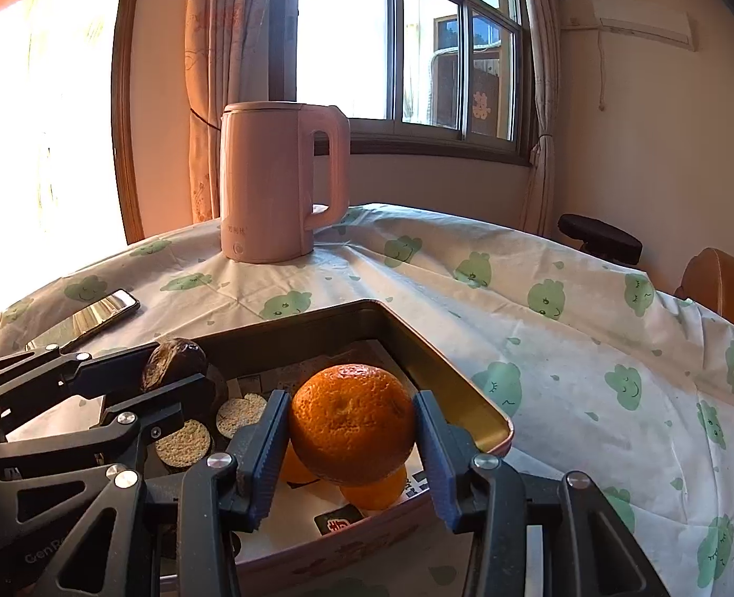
> Could you estimate how much farther pixel (x=264, y=77) is from the camera than pixel (x=502, y=232) in metres?
0.505 m farther.
> If you measured straight from the tray at (x=451, y=372) to the dark fruit at (x=174, y=359) with a ruler, what would you get in metres?
0.147 m
> Camera-to-dark fruit at (x=174, y=359) range in metres?
Roughly 0.125 m.
> Is the tray at (x=451, y=372) further back in the scene than the large orange at (x=351, y=422)?
yes
> From the camera's point of view, is the small oranges at (x=377, y=491) more than 0.08 m away?
yes
